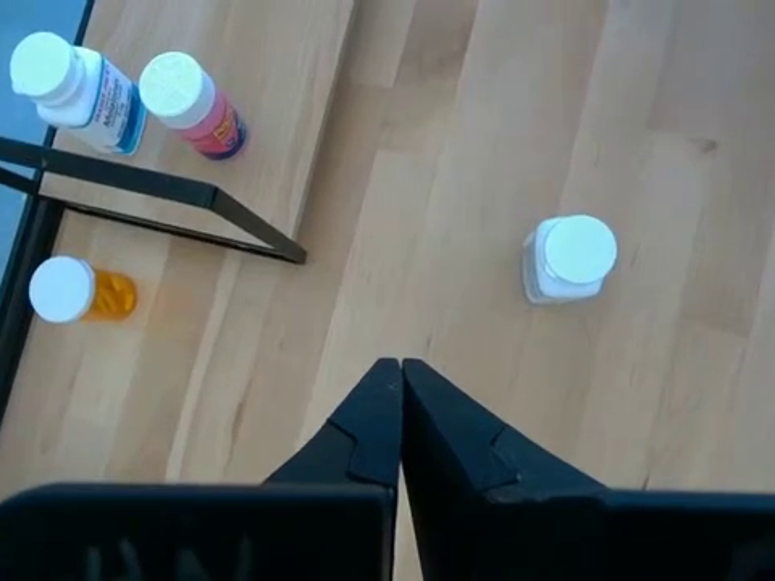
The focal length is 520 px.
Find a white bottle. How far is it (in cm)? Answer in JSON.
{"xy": [76, 86], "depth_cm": 30.4}
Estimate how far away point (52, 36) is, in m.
0.294
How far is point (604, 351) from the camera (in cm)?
36.4
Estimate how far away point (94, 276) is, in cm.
35.9
